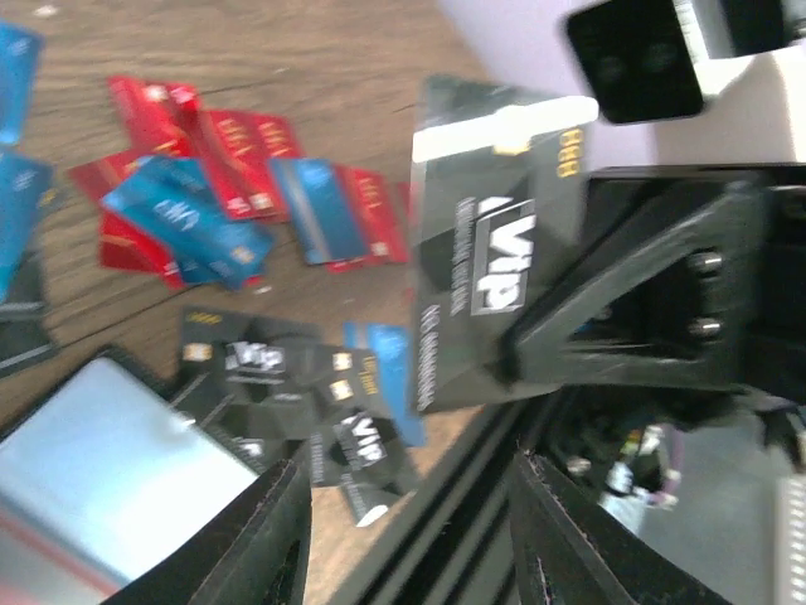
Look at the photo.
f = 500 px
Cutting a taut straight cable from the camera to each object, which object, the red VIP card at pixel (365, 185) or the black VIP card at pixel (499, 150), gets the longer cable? the red VIP card
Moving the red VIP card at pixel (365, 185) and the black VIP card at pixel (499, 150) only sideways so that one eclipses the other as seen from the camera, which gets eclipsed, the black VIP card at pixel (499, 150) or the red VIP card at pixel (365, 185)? the red VIP card
